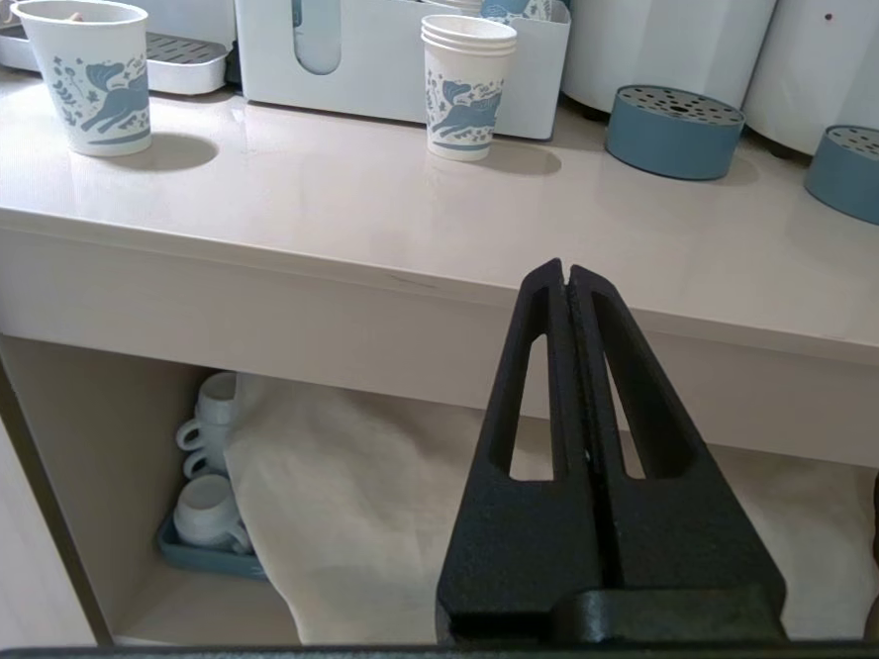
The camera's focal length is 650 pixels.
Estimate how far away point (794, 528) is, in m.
0.662
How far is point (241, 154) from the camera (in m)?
0.480
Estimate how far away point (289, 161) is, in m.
0.481
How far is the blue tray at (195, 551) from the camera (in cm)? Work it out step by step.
True size ≈ 11.3 cm
Edges: (158, 534), (251, 578)
Apparent size = √((251 - 158)² + (578 - 534)²) = 103 px
Depth = focal length × true size / apparent size = 650 × 11.3 / 103 = 71.3 cm
